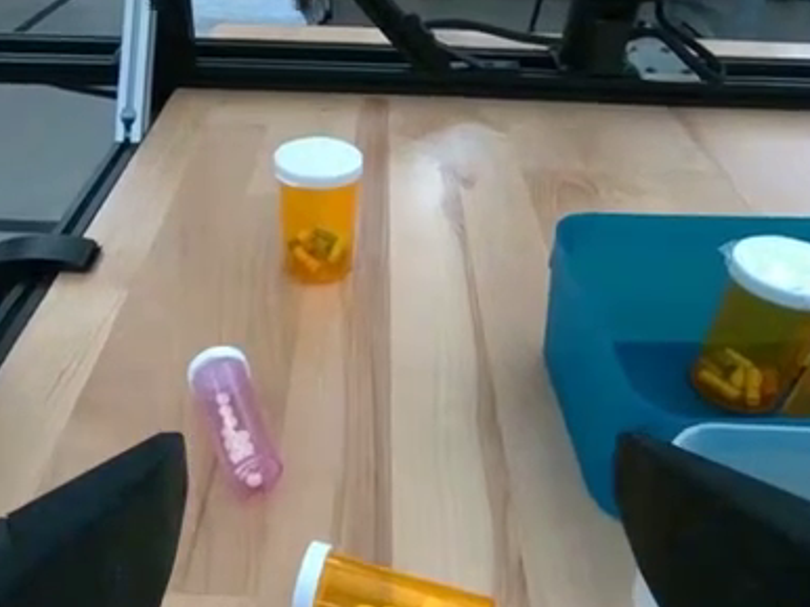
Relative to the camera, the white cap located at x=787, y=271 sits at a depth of 0.265 meters.
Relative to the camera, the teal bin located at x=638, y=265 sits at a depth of 0.312 meters.
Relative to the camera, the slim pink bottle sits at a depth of 0.287 meters.
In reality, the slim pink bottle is 0.021 meters wide.
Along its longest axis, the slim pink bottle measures 0.065 meters.
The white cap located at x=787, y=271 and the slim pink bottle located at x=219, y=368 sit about 0.232 meters from each other.
